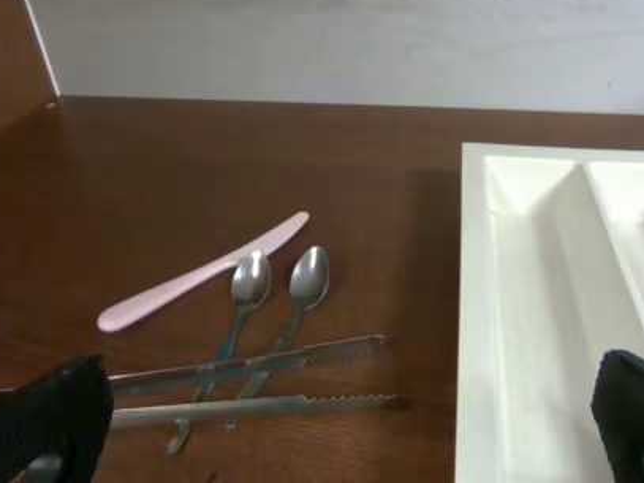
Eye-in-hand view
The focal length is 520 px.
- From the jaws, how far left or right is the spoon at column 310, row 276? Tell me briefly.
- Looks like 3.1cm to the left.
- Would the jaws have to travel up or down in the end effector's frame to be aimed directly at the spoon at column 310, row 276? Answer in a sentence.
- It's down in the gripper's frame.
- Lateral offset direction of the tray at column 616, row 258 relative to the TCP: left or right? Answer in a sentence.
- I'm going with right.
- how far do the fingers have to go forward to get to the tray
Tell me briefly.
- 18.8cm forward.
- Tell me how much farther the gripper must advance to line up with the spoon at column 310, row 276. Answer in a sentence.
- It's 22.1cm.
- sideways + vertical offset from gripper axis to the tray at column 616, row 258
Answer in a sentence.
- You'd move 15.5cm to the right and 9.4cm down.
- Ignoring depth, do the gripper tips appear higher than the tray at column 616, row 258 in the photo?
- No.
